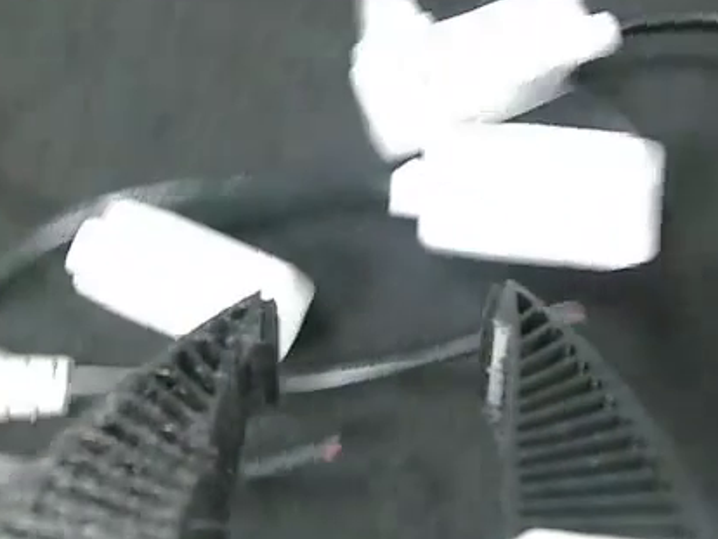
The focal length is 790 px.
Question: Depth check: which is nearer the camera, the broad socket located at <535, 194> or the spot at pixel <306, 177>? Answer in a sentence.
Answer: Between the spot at pixel <306, 177> and the broad socket located at <535, 194>, the nearer to the camera turns out to be the broad socket located at <535, 194>.

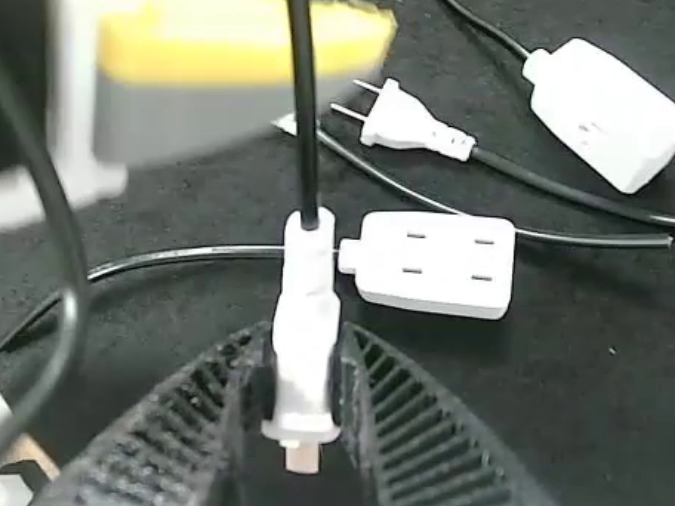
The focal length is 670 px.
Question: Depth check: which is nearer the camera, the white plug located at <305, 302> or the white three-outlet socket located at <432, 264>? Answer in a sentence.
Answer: Between the white three-outlet socket located at <432, 264> and the white plug located at <305, 302>, the nearer to the camera turns out to be the white plug.

